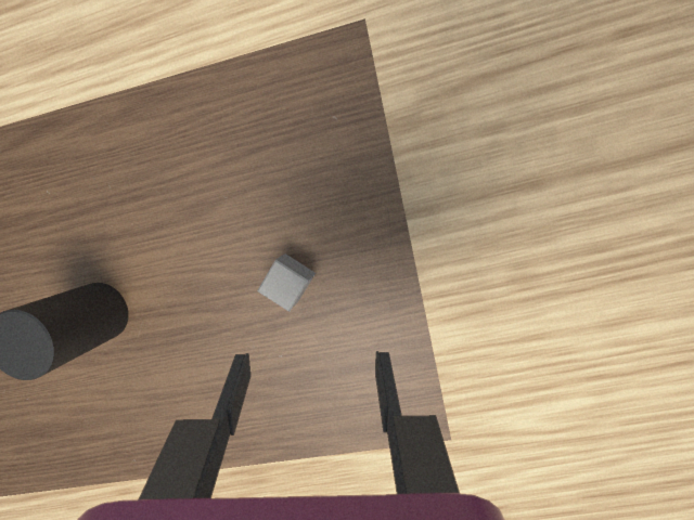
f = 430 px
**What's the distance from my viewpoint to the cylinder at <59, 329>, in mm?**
Around 230 millimeters.

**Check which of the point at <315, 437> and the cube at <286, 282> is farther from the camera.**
The point at <315, 437>.

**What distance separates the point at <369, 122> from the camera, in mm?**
Around 246 millimeters.

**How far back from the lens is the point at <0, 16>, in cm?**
Around 26.4 centimeters.

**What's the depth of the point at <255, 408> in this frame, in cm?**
Around 28.7 centimeters.

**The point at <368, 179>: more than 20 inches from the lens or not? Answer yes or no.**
No.

